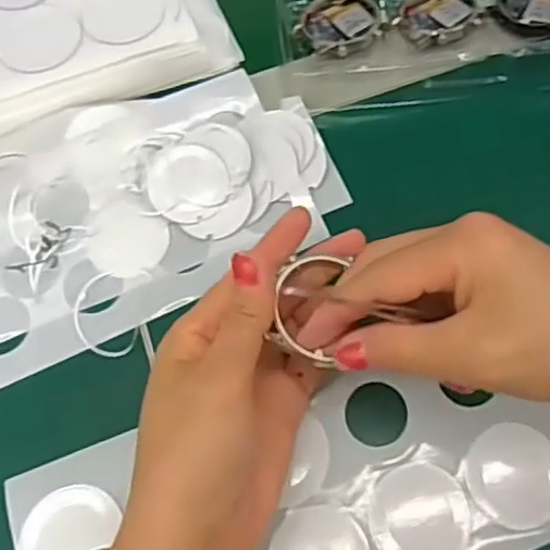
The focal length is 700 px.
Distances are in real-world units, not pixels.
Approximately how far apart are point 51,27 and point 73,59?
22 mm

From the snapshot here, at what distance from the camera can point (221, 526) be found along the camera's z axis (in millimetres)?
260

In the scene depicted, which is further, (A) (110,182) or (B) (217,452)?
(A) (110,182)

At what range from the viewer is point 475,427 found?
316mm

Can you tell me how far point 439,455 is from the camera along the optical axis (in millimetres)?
316

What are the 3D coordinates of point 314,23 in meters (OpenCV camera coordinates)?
(0.024, -0.148, 0.395)

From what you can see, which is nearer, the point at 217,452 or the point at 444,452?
the point at 217,452

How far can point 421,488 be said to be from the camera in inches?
12.36

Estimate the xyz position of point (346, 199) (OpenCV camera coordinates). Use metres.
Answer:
(0.039, -0.041, 0.367)

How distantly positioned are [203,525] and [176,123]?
20.8 cm

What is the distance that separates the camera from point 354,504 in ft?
1.03

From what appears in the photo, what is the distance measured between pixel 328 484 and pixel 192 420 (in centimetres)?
9.1

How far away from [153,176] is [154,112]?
1.58 inches

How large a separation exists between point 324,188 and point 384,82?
78mm

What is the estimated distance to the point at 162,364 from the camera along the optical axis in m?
0.28

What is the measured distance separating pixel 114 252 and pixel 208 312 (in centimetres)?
9.6

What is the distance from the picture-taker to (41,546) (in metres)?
0.32

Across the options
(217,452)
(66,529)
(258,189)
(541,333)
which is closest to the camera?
(541,333)

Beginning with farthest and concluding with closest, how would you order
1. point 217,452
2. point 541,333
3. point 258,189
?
point 258,189 > point 217,452 > point 541,333

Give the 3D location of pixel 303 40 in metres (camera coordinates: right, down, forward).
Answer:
(0.017, -0.138, 0.397)

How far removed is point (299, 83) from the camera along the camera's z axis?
0.38 m

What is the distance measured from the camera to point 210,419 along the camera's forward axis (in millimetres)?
256

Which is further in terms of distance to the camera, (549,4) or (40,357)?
(549,4)
